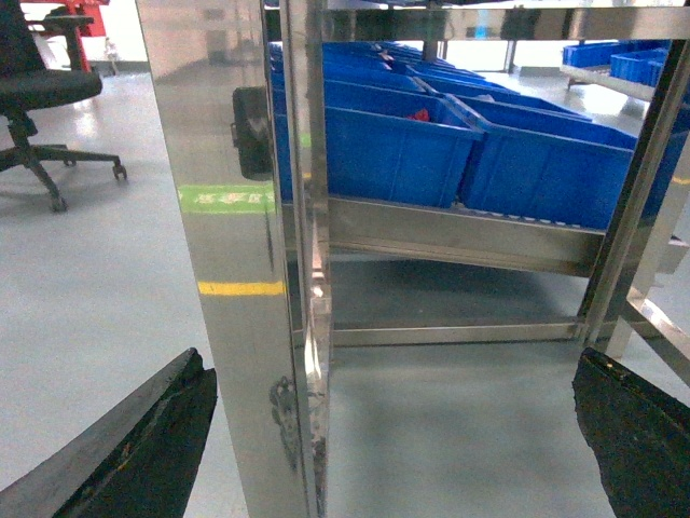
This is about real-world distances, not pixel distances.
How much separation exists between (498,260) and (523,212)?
116 millimetres

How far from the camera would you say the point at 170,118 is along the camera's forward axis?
0.477 feet

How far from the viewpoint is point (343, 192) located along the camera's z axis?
849mm

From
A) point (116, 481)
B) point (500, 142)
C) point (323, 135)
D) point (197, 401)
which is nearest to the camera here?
point (116, 481)

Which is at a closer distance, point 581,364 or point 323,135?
point 581,364

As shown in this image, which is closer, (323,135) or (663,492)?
(663,492)

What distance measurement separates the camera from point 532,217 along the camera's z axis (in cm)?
90.6

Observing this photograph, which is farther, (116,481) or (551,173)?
(551,173)

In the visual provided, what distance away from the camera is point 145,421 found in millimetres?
74

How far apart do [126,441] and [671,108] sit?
855 millimetres

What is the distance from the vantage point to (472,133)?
78.9 cm

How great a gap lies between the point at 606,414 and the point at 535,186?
2.829 ft

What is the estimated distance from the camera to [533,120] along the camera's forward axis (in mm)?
1120

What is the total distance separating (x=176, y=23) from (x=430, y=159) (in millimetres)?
730

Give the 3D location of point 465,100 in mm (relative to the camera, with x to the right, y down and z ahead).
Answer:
(283, -423, 1084)

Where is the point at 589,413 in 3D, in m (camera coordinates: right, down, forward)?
(0.052, 0.032, 0.095)

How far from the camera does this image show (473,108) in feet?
3.597

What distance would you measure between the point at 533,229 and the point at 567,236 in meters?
0.077

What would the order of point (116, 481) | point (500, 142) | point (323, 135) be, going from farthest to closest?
point (500, 142), point (323, 135), point (116, 481)

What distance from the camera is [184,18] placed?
130 mm

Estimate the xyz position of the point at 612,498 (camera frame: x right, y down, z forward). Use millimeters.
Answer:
(54, 48, 90)

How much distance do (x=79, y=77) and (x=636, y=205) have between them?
5.988 ft

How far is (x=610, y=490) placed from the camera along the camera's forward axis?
9.1 centimetres
